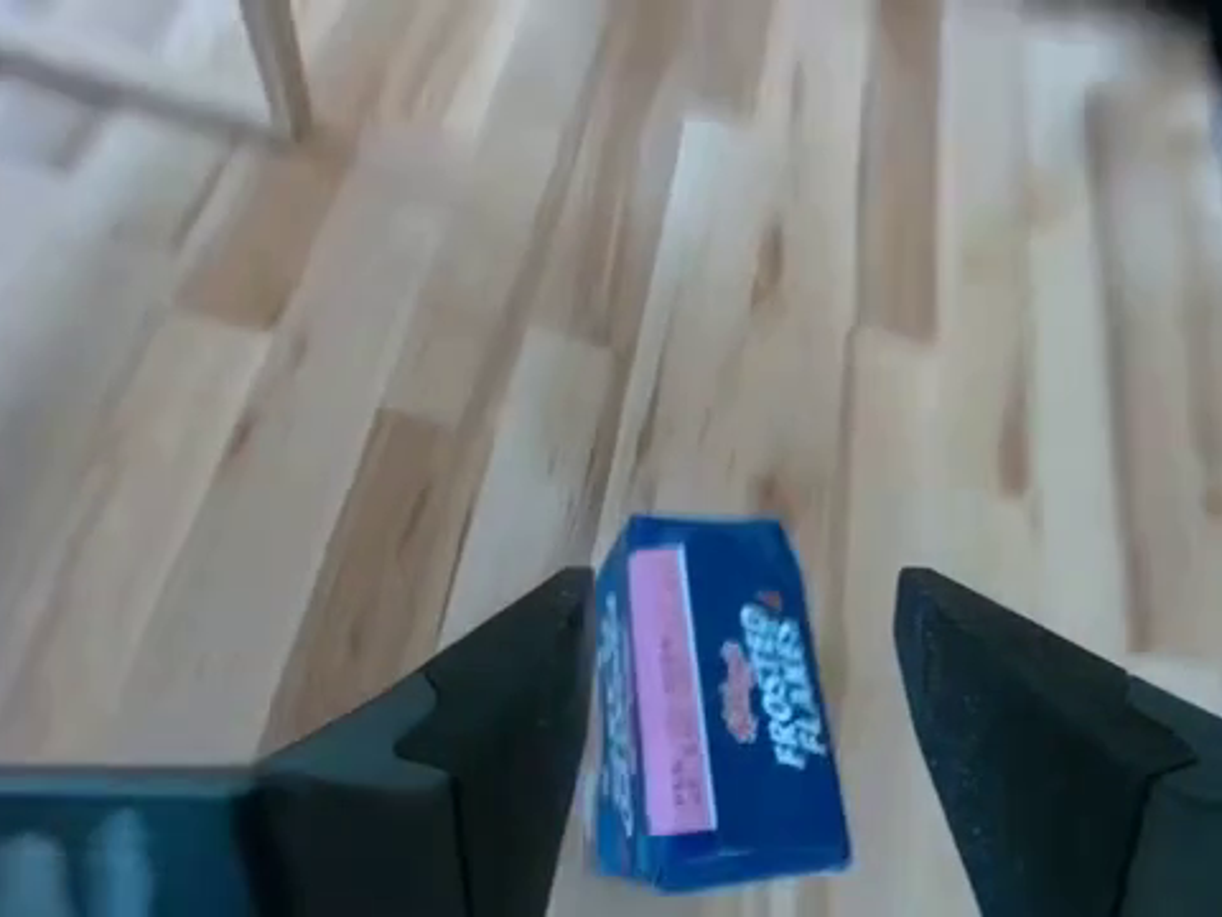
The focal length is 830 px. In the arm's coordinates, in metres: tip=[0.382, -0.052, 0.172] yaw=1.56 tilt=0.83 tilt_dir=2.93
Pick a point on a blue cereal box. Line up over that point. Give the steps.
Blue cereal box: pixel (719, 813)
Spot straight below the gripper: (672, 694)
Gap right in the image ≈ 0.009 m
Gap up in the image ≈ -0.022 m
Image right, in the arm's axes = (cos(yaw), sin(yaw)) = (cos(1.56), sin(1.56)) = (0.011, 1.000)
Image up, in the arm's axes = (-sin(yaw), cos(yaw)) = (-1.000, 0.011)
Move = gap right × image right + gap up × image up = 0.009 × (0.011, 1.000) + (-0.022) × (-1.000, 0.011) = (0.022, 0.009) m
Target = tip + move = (0.382, -0.052) + (0.022, 0.009) = (0.404, -0.043) m
Length of the move = √(0.022² + 0.009²) = 0.024 m
Lined up before moving (within 0.02 m)? 0.024 ≥ 0.02, so no
